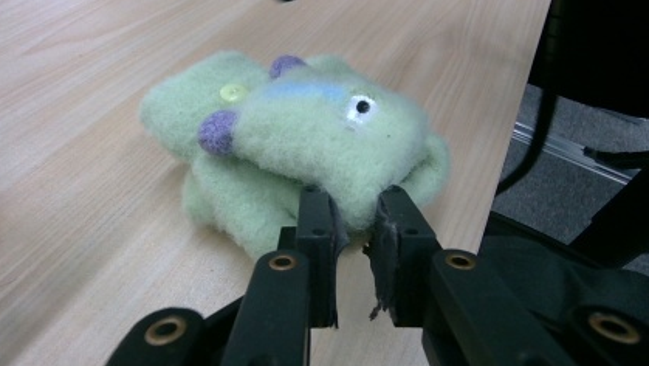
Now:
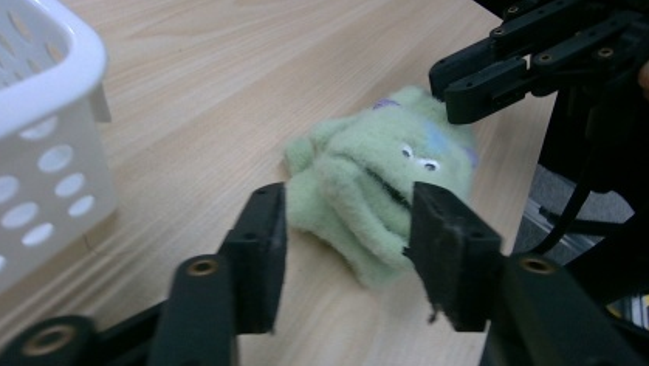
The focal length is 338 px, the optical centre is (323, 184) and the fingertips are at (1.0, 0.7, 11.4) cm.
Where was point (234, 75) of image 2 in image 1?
[142, 69]
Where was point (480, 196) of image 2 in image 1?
[449, 141]
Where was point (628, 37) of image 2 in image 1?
out of view
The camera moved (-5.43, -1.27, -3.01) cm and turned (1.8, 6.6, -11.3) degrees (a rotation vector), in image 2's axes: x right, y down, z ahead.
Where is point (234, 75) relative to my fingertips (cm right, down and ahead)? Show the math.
In image 1: (142, 69)
Lens distortion: small
Without the rotation = (142, 69) rotated by (-1.8, -6.6, 11.3) degrees = (119, 34)
Shift in x = 119 - 234 = -115 px
Pixels from centre = 119 - 323 = -204 px
Depth = (focal length * move right - pixels from centre * move ahead) / shift = (338 * (-5.43) - (-204) * (-3.01)) / (-115) = (-1835.34 - 614.04) / (-115) = -2449.38 / (-115) = 21.3 cm
Right of the camera ≈ -5.7 cm
Down from the camera ≈ -7.0 cm
From the fingertips = (right, down, depth) - fingertips = (-5.7, -7.0, 21.3) - (1.0, 0.7, 11.4) = (-6.7, -7.7, 9.9) cm
Between the fingers? no
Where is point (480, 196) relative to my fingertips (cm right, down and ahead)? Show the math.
In image 1: (449, 141)
Lens distortion: small
Without the rotation = (449, 141) rotated by (-1.8, -6.6, 11.3) degrees = (411, 174)
Shift in x = 411 - 480 = -69 px
Pixels from centre = 411 - 323 = 88 px
Depth = (focal length * move right - pixels from centre * move ahead) / shift = (338 * (-5.43) - 88 * (-3.01)) / (-69) = (-1835.34 - (-264.88)) / (-69) = -1570.46 / (-69) = 22.8 cm
Right of the camera = (x - centre x) * depth / focal length = (480 - 323) * 22.8 / 338 = 10.6 cm
Down from the camera = (y - centre y) * depth / focal length = (196 - 184) * 22.8 / 338 = 0.8 cm
From the fingertips = (right, down, depth) - fingertips = (10.6, 0.8, 22.8) - (1.0, 0.7, 11.4) = (9.6, 0.1, 11.4) cm
Between the fingers? no
